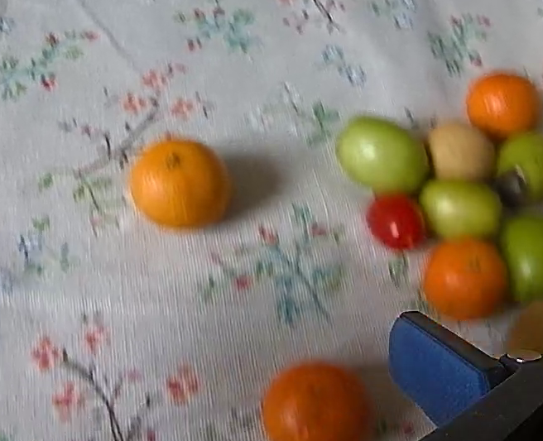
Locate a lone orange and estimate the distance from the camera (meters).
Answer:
[180,181], 0.203 meters

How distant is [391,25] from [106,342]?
199 mm

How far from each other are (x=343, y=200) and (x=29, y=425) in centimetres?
13.8

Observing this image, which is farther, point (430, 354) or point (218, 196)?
point (218, 196)

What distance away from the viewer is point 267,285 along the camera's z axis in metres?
0.213

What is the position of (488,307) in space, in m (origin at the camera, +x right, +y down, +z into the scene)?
(0.075, 0.030, 0.202)

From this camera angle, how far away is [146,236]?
21.8 cm

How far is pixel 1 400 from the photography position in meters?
0.178

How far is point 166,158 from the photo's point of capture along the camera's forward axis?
0.205 meters

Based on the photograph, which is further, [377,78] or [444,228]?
[377,78]

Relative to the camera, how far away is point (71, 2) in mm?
282

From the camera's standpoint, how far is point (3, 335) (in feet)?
0.623

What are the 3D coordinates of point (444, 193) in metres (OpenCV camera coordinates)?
(0.064, -0.009, 0.220)

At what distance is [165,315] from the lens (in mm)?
203

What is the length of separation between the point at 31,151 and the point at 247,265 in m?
0.098

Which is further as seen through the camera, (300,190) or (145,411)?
(300,190)

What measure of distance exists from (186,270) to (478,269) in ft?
0.327

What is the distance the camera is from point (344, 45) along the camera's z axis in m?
0.279
